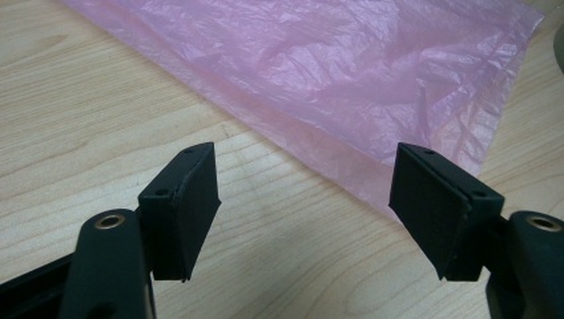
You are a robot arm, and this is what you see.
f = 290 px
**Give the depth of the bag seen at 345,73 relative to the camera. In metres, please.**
Its depth is about 0.190 metres.

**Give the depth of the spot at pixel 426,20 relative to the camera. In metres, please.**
Its depth is about 0.224 metres.

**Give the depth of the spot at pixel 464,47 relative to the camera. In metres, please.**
Its depth is about 0.211 metres.

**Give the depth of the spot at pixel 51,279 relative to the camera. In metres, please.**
Its depth is about 0.063 metres.

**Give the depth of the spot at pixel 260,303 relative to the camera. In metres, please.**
Its depth is about 0.121 metres.

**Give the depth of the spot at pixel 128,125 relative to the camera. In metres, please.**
Its depth is about 0.159 metres.

